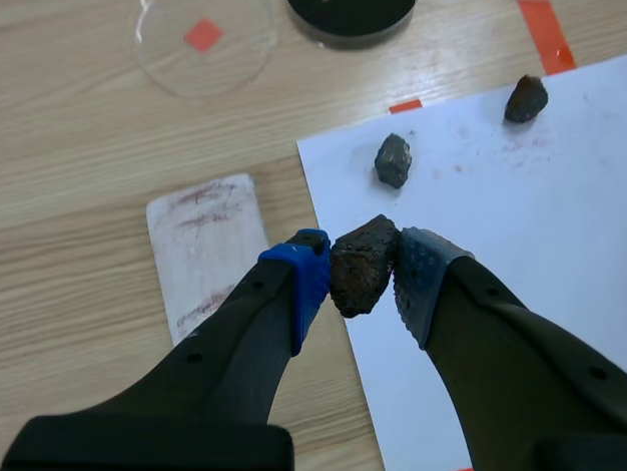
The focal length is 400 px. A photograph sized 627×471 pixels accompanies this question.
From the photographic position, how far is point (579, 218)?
0.22 meters

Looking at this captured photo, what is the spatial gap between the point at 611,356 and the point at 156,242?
253 millimetres

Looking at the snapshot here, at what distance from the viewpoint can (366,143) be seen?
234mm

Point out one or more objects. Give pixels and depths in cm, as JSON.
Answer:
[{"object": "white paper", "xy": [515, 225], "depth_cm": 22.2}, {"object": "white streak plate", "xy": [206, 251], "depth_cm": 21.3}]

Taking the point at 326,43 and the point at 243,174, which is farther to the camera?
the point at 326,43

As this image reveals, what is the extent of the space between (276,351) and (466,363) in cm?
5.0

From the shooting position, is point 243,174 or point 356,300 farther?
point 243,174

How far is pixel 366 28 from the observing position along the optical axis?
0.801 feet

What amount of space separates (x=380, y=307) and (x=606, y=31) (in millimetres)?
225

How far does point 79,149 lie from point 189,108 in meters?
0.07

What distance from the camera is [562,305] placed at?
0.21 metres

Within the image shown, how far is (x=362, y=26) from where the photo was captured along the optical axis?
0.803ft

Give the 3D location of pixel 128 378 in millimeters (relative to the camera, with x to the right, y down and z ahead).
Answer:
(-100, 78, 212)

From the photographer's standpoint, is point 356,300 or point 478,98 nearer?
point 356,300

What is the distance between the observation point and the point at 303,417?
20.5 cm

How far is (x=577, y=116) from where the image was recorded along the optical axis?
0.23 m

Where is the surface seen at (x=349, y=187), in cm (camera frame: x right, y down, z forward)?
(2.1, -2.7, 22.9)

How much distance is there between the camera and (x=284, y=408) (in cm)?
20.6
